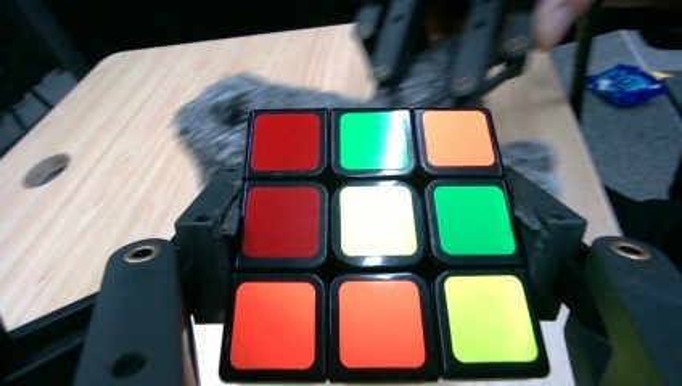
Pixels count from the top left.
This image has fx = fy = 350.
For the spot at pixel (647, 134) versus the cube at (378, 242), closer to the camera is the cube at (378, 242).
The z-distance from the camera to the spot at pixel (423, 131) is 8.8 centimeters.
A straight line from the cube at (378, 242) to the spot at pixel (647, 134) would be 144.3 centimeters long.
